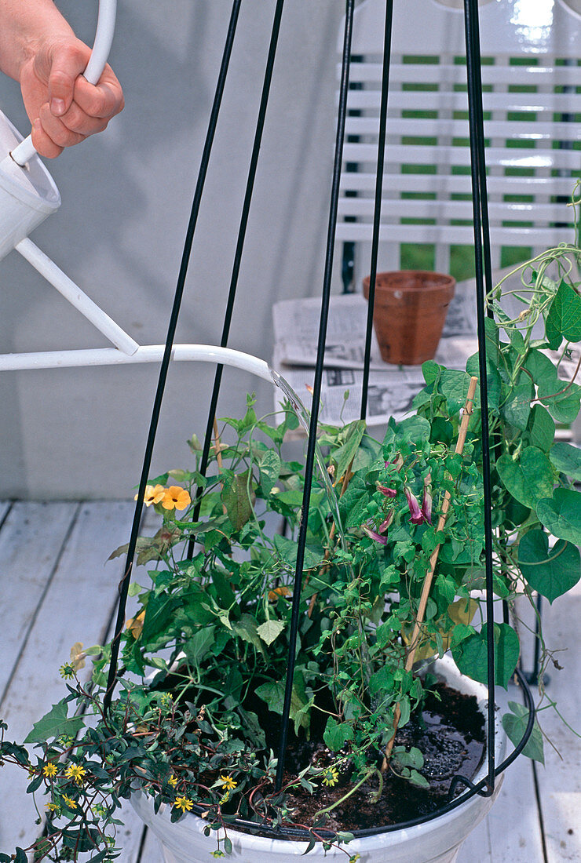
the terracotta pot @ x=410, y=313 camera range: 1746 mm
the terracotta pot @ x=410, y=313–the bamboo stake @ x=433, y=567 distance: 729 mm
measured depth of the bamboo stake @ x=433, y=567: 1070 mm
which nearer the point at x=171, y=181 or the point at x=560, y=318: the point at x=560, y=318
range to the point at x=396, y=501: 1065 mm
